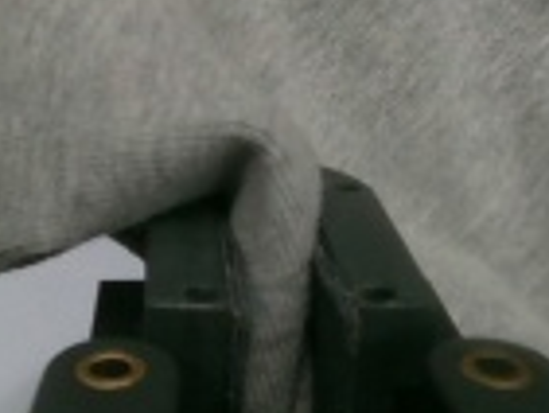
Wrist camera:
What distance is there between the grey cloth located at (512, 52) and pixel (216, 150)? Straight line: 0.071 meters.
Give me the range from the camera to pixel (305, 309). Roughly 0.088 meters.
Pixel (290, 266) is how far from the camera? The depth is 0.086 meters.
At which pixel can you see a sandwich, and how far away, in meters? I'd need a view that shows the sandwich, and this one doesn't.
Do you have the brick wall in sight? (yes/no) no
